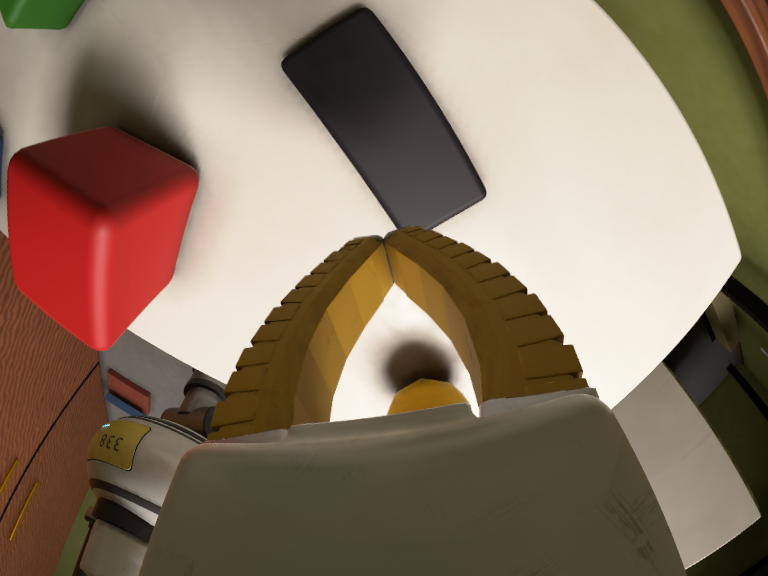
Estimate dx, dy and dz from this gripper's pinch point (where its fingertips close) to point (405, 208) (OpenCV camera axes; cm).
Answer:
(1.4, -4.6, 7.9)

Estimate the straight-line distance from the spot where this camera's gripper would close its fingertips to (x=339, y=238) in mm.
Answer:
117

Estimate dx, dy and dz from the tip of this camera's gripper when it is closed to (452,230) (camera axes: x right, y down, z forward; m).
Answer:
(0.056, -0.034, 0.104)

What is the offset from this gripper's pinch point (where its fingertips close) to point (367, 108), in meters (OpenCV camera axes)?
(-0.014, -0.112, 0.040)

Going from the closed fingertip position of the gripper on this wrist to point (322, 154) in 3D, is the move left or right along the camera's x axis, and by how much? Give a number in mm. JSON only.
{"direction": "left", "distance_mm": 51}

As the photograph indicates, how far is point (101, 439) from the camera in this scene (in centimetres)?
33.5

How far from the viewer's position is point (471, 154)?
0.238 meters

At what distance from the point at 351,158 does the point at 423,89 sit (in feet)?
0.244

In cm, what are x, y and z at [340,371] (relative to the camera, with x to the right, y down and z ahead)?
(-1.6, 3.1, 11.8)

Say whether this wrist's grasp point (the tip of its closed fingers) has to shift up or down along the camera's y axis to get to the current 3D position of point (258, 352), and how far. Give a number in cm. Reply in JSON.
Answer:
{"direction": "down", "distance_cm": 3.6}

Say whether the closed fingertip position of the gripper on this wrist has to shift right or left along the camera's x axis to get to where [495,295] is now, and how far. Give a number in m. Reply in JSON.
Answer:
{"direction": "right", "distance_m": 0.030}

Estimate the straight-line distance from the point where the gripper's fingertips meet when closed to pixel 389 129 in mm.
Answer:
110

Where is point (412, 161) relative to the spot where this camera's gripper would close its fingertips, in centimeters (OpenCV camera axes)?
(1.9, -7.8, 6.0)

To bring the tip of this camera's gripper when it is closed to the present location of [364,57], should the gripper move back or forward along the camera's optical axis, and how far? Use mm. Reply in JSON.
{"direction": "forward", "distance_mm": 20}

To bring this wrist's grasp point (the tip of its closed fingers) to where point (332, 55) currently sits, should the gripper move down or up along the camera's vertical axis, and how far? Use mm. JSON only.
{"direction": "up", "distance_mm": 148}

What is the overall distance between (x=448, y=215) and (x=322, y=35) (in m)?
0.170

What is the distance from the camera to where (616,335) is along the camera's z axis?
1.112 ft

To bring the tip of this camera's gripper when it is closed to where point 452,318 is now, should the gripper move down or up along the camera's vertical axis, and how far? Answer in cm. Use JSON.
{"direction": "down", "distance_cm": 2.6}

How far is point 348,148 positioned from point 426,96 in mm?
69

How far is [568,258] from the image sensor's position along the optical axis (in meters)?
0.285
